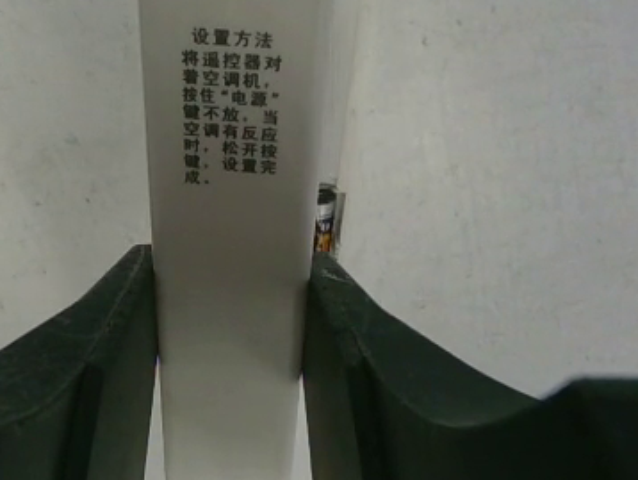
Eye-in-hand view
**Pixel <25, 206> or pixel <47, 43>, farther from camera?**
pixel <25, 206>

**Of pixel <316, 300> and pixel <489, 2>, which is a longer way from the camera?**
pixel <489, 2>

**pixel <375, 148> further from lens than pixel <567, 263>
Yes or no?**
no

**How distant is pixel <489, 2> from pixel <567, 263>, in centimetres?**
about 9.3 cm

